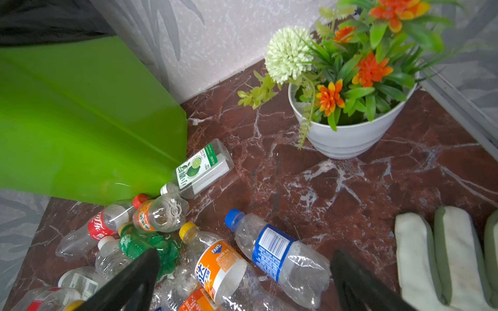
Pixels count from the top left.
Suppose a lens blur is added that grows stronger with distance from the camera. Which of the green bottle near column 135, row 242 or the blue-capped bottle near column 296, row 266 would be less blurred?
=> The blue-capped bottle
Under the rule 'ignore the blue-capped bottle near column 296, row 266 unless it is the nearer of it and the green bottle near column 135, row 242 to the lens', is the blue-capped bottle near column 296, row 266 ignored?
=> No
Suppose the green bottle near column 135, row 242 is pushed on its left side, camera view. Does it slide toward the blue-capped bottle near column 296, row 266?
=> Yes
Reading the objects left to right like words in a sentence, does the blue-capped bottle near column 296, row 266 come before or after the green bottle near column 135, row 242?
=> After
